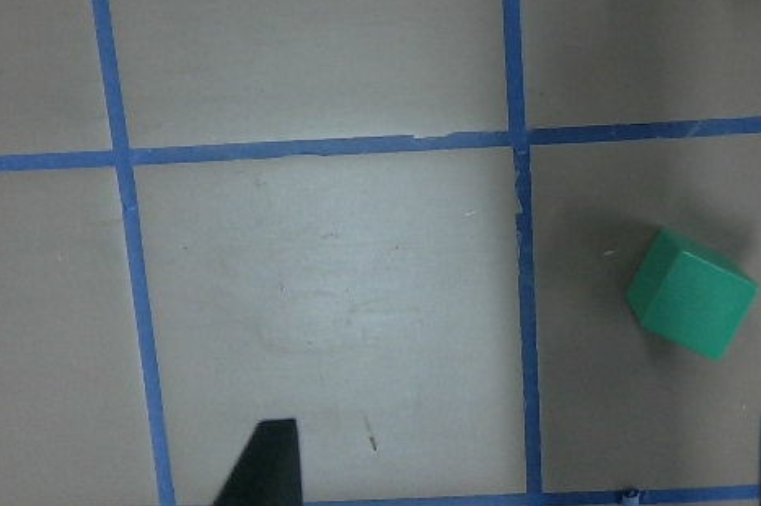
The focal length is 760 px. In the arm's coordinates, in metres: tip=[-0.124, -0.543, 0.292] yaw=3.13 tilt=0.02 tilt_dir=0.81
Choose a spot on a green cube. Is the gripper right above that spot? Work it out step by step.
Green cube: at (691, 295)
Where the gripper would land: (496, 193)
Offset right in the picture ≈ 0.105 m
Offset up in the picture ≈ -0.051 m
Picture right, in the arm's axes = (cos(yaw), sin(yaw)) = (cos(3.13), sin(3.13)) = (-1.000, 0.012)
Picture up, in the arm's axes = (-sin(yaw), cos(yaw)) = (-0.012, -1.000)
Move = offset right × picture right + offset up × picture up = 0.105 × (-1.000, 0.012) + (-0.051) × (-0.012, -1.000) = (-0.104, 0.052) m
Goal = tip + move = (-0.124, -0.543) + (-0.104, 0.052) = (-0.228, -0.491) m
Length of the move = √((-0.104)² + 0.052²) = 0.116 m
Lined up (within 0.02 m)? 0.116 ≥ 0.02, so no
